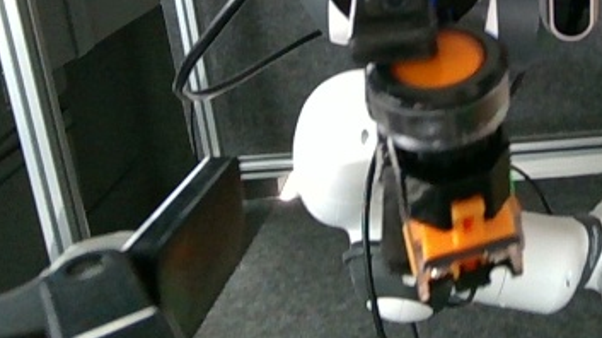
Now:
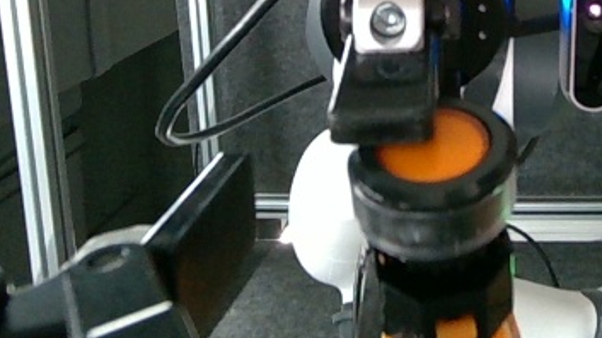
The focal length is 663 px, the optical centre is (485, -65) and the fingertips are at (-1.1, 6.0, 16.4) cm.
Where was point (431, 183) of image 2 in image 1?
[439, 87]
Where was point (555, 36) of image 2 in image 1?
out of view
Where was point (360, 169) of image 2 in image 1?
[379, 82]
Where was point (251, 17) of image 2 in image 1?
out of view
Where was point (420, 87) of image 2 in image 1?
[422, 16]
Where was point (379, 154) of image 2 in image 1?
[393, 70]
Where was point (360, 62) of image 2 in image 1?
out of view
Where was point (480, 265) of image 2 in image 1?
[483, 156]
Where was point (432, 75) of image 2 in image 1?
[431, 6]
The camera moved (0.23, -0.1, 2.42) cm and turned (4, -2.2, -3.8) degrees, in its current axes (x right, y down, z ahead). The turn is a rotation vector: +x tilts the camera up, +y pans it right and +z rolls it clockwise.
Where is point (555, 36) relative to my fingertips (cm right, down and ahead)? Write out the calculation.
Match in image 1: out of view, so can't triangulate
Estimated depth ≈ 31.9 cm
Right of the camera = (x - centre x) * depth / focal length = (555 - 485) * 31.9 / 663 = 3.4 cm
Down from the camera = (y - centre y) * depth / focal length = (36 - (-65)) * 31.9 / 663 = 4.9 cm
From the fingertips = (right, down, depth) - fingertips = (3.4, 4.9, 31.9) - (-1.1, 6.0, 16.4) = (4.5, -1.1, 15.5) cm
If I closed now, would that point be between the fingertips? no
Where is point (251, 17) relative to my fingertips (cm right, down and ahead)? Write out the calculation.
Match in image 1: out of view, so can't triangulate
Estimated depth ≈ 23.9 cm
Right of the camera = (x - centre x) * depth / focal length = (251 - 485) * 23.9 / 663 = -8.4 cm
Down from the camera = (y - centre y) * depth / focal length = (17 - (-65)) * 23.9 / 663 = 3.0 cm
From the fingertips = (right, down, depth) - fingertips = (-8.4, 3.0, 23.9) - (-1.1, 6.0, 16.4) = (-7.3, -3.0, 7.5) cm
If I closed now, would that point be between the fingertips? no
